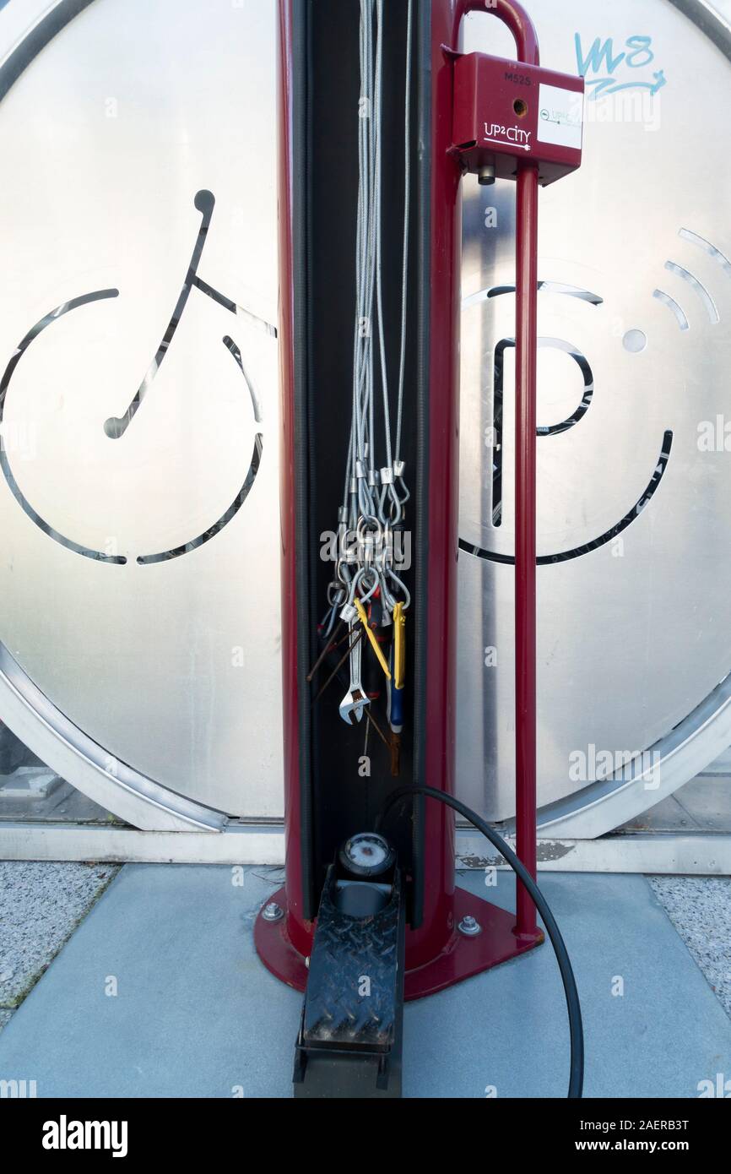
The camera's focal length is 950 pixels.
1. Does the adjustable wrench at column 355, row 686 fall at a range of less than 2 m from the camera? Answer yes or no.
Yes.
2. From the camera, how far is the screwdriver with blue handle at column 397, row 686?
About 1.15 m.
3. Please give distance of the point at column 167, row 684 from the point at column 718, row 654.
About 0.89 m.
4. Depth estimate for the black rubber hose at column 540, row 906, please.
About 1.16 m.
